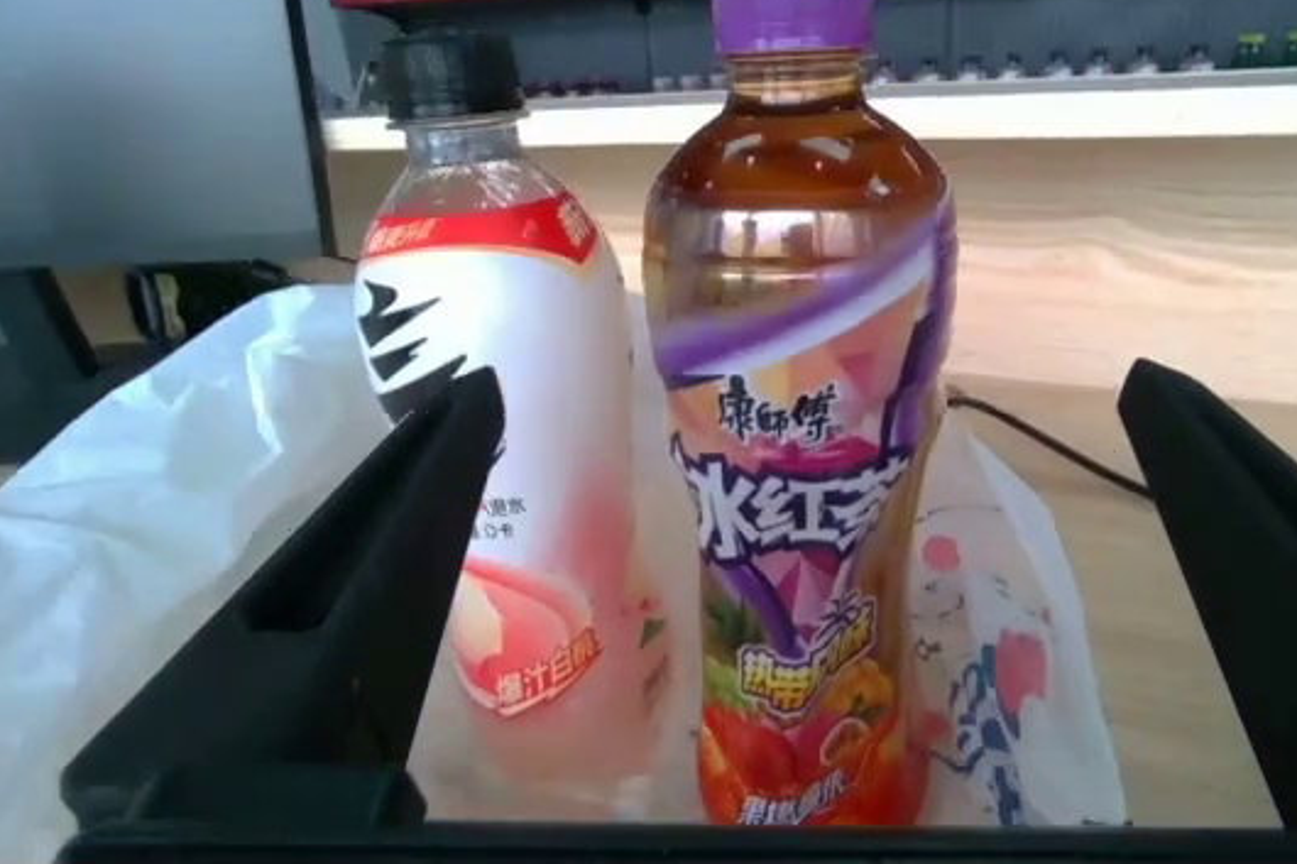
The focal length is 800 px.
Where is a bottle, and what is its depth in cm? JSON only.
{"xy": [801, 236], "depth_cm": 13.9}
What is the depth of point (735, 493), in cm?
15.6
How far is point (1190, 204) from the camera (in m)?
0.42
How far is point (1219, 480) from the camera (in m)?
0.10
